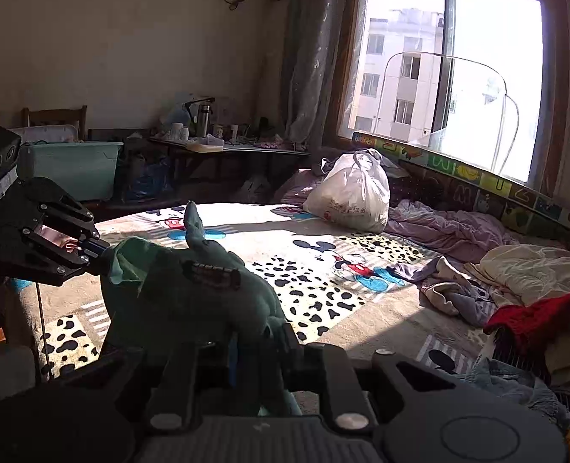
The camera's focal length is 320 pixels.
> Estimate how far from the lens the bed at pixel column 306, row 274 is. Tell me briefly.
About 2.7 ft from the camera.
> Between the surface at column 289, row 297 and the surface at column 423, row 148, which is at greater depth? Answer in a sentence.
The surface at column 423, row 148 lies farther out.
> Is the camera more than 2 ft away from the surface at column 258, row 243?
yes
> How far away does the surface at column 390, row 159 sit from the point where this was shot? Tell me briefly.
Looks like 6.0 ft.
> what is distance between the surface at column 423, row 148 and the bed at pixel column 306, row 274
Tell me briefly.
About 4.2 ft apart.
> From the camera, how far is the surface at column 115, row 72? Tell me briefly.
5.3 ft from the camera.
> Looking at this photo, what's the depth of the surface at column 201, row 112? Tell me briefly.
Depth: 6.2 ft.
